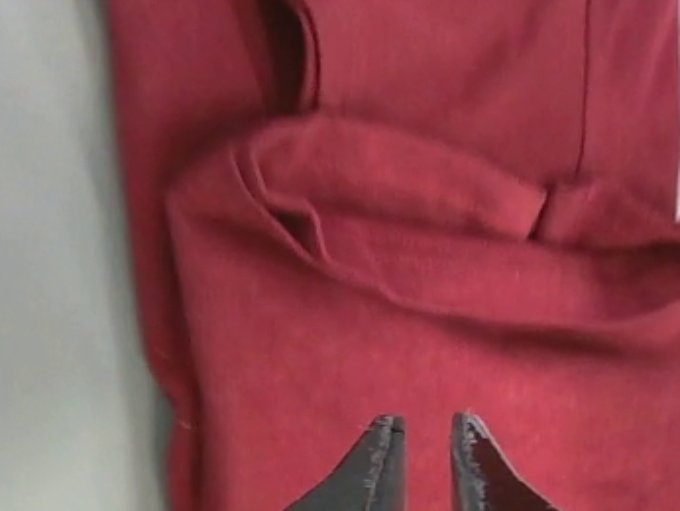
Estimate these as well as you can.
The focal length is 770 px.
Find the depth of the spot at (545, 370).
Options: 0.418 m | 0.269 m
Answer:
0.269 m
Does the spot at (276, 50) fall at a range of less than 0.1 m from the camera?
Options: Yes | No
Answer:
No
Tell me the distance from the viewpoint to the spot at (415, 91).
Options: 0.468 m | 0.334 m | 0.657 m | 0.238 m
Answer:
0.238 m
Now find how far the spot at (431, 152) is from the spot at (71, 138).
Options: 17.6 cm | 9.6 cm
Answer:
9.6 cm
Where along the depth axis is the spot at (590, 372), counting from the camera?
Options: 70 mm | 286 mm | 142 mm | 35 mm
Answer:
286 mm
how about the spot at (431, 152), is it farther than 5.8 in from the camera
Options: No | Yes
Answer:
Yes
